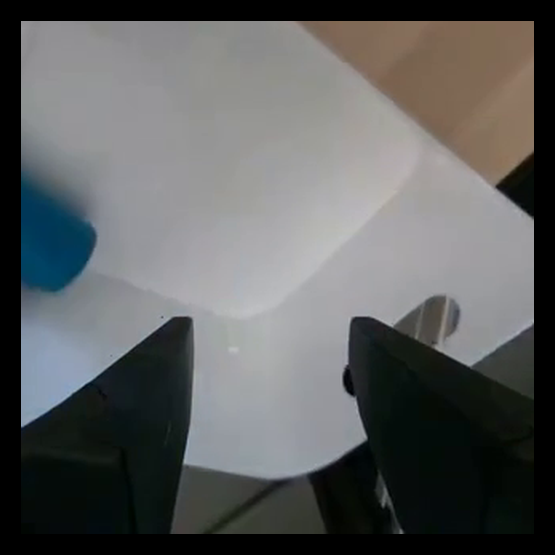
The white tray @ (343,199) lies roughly 12.9 centimeters from the fingertips.
